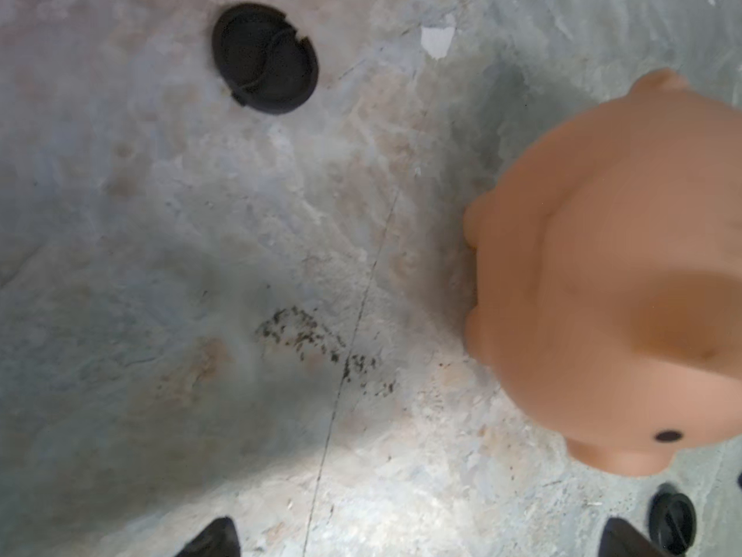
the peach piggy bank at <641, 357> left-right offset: Right by 0.058 metres
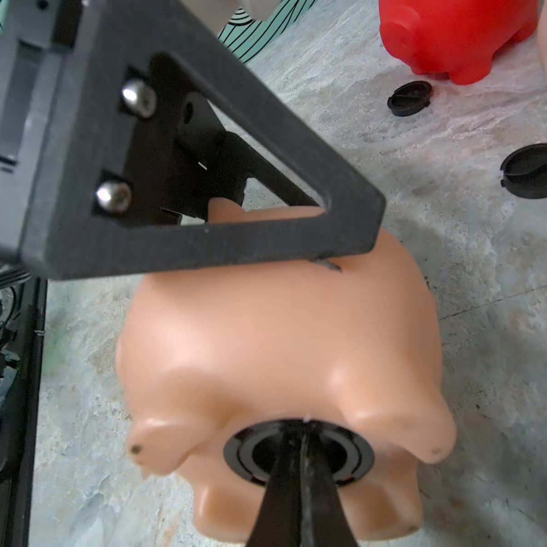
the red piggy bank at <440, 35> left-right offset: Right by 0.095 metres
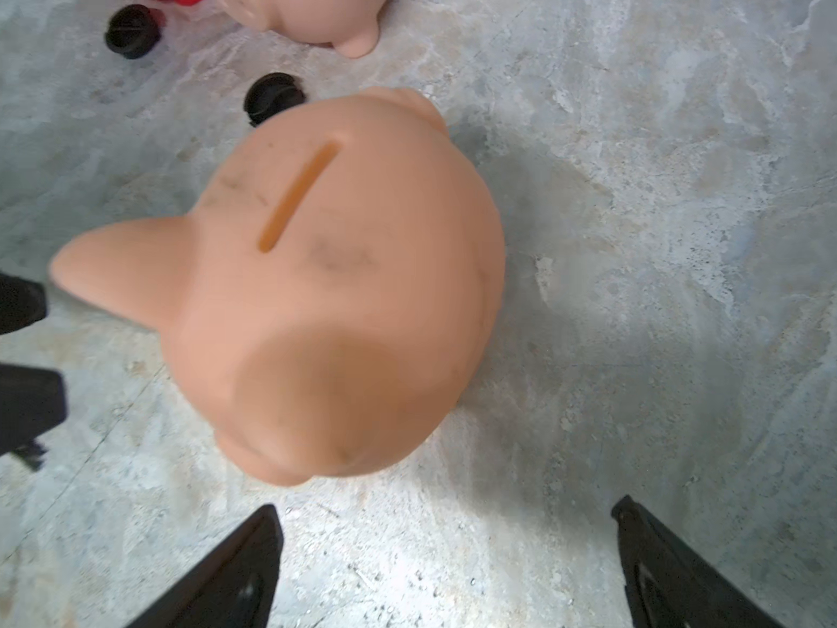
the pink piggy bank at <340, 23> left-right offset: Left by 0.055 metres
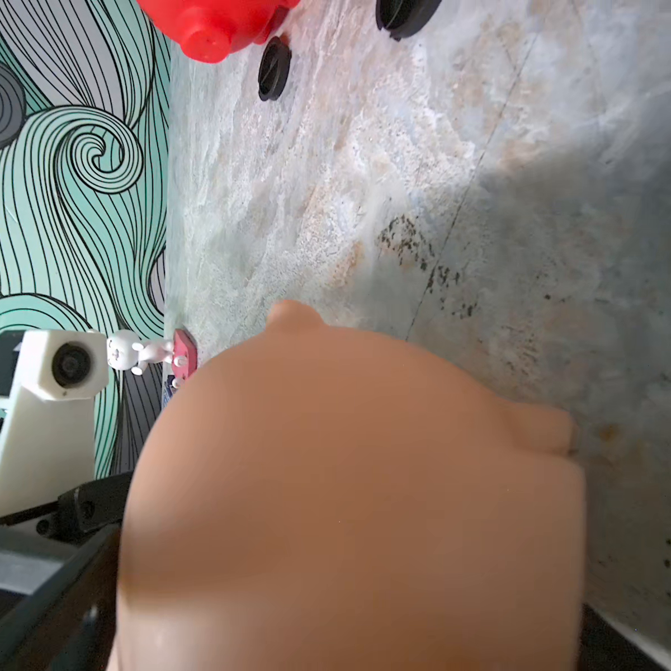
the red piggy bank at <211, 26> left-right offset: Left by 0.050 metres
